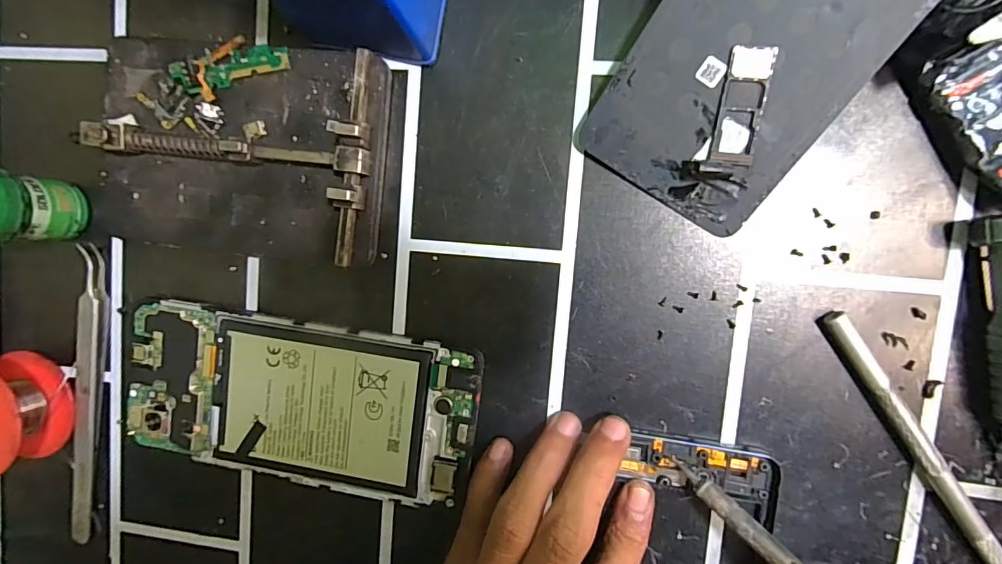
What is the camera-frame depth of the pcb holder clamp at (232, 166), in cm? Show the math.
Edge pixels: (72, 135), (388, 135)
Physical size across the view ≈ 13.5 cm
Apparent size = 388 - 72 = 316 px
Focal length ≈ 480 px
Depth = focal length * physical size / apparent size = 480 * 13.5 / 316 = 20.5 cm
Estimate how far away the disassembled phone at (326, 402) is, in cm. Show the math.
Edge pixels: (126, 371), (475, 432)
Physical size across the view ≈ 15.8 cm
Apparent size = sqrt((475 - 126)^2 + (432 - 371)^2) = 354 px
Depth = focal length * physical size / apparent size = 480 * 15.8 / 354 = 21.4 cm
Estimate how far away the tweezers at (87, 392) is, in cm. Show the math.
Edge pixels: (93, 243), (87, 543)
Physical size across the view ≈ 14.2 cm
Apparent size = sqrt((93 - 87)^2 + (543 - 243)^2) = 300 px
Depth = focal length * physical size / apparent size = 480 * 14.2 / 300 = 22.7 cm
